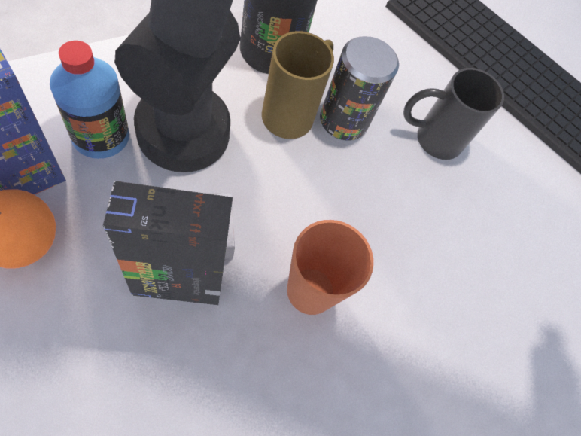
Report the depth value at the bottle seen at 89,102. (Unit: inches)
Its depth is about 19.9in.

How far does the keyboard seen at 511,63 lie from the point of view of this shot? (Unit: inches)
I'd estimate 29.3in.

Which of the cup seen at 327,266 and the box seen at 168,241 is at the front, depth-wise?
That's the box.

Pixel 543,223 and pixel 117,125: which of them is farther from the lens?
Pixel 543,223, I'd say.

